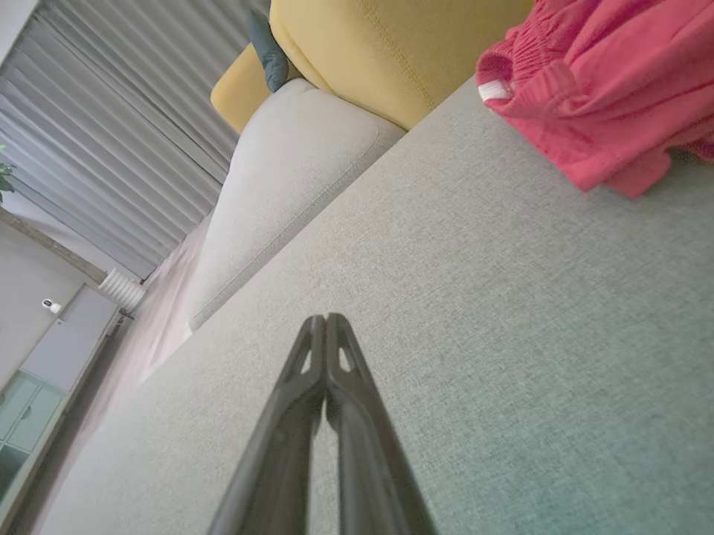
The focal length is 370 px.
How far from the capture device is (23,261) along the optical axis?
2.769 meters

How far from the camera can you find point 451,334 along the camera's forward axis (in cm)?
19.0

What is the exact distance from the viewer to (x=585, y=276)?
0.168 m

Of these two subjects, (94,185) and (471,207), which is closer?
(471,207)

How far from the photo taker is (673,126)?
5.89 inches

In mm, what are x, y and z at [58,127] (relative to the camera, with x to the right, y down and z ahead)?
(-2753, -1309, 3191)

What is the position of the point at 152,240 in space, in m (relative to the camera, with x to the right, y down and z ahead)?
(-2.247, -0.305, 3.880)

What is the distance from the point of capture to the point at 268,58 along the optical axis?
220.8cm

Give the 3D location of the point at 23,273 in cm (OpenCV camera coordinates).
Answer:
(-271.4, 3.9, 270.4)

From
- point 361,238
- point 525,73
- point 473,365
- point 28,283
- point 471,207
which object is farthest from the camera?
point 28,283

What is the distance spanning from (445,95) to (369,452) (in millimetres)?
566

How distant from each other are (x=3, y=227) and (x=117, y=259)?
112.8cm

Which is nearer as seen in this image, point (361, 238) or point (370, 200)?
point (361, 238)

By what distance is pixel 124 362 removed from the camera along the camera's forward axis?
2.313 meters

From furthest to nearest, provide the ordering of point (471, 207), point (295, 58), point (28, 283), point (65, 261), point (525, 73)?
1. point (65, 261)
2. point (28, 283)
3. point (295, 58)
4. point (471, 207)
5. point (525, 73)

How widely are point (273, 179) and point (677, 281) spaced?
723 millimetres

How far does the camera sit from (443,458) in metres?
0.155

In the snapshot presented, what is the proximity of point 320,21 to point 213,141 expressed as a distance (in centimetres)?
332.4

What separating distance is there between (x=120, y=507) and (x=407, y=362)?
1.038ft

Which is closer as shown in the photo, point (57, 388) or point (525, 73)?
point (525, 73)

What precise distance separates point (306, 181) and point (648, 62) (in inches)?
21.97

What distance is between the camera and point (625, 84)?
0.149m

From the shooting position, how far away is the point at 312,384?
0.076 meters
